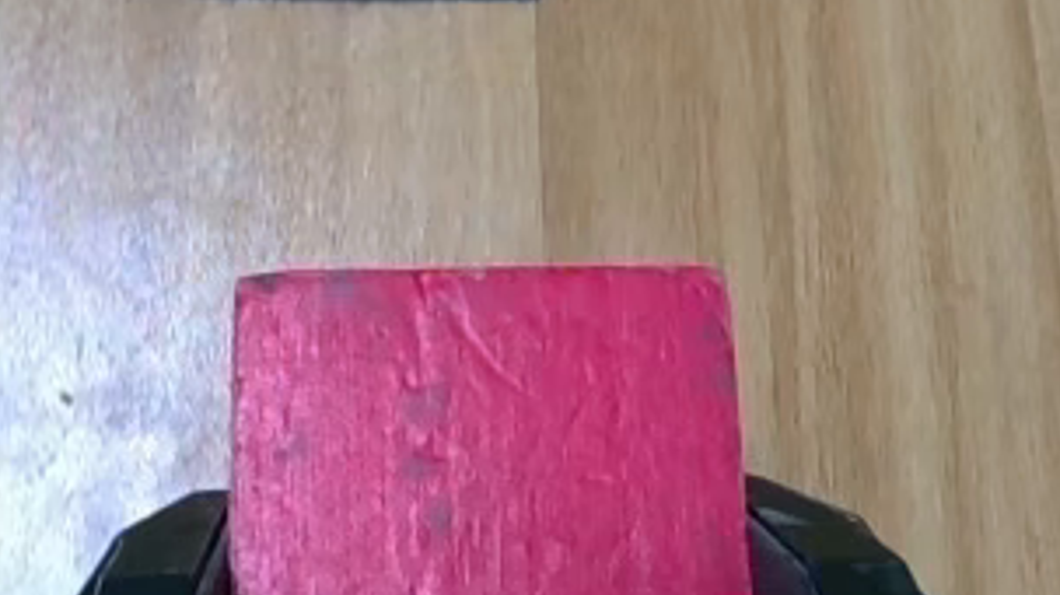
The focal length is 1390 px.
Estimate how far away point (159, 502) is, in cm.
14.3
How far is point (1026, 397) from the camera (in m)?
0.146
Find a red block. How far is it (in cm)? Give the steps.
Location: (491, 558)
Opposite edges: (232, 527), (742, 521)
Size in the image = sqrt((742 - 232)**2 + (527 - 521)**2) = 510 px
True size ~ 3.9 cm
Depth = focal length * true size / size in the image = 1390 * 3.9 / 510 = 10.6 cm
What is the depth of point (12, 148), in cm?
15.2
